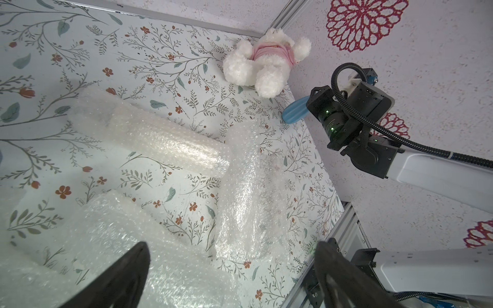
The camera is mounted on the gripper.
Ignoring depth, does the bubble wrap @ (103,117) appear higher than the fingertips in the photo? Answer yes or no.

Yes.

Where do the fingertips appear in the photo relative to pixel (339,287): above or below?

Above.

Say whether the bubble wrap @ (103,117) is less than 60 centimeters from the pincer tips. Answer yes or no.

Yes.

